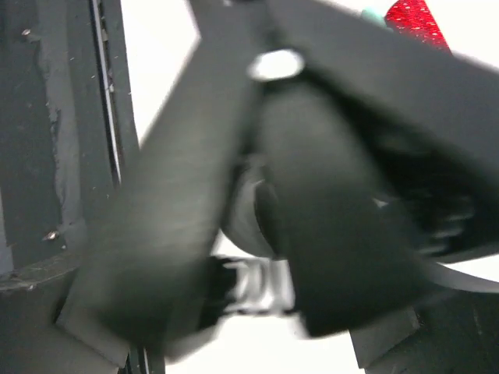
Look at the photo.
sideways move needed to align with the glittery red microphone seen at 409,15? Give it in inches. Right: 6.6 in.
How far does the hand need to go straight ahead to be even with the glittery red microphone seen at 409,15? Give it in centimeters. Roughly 25.1 cm.
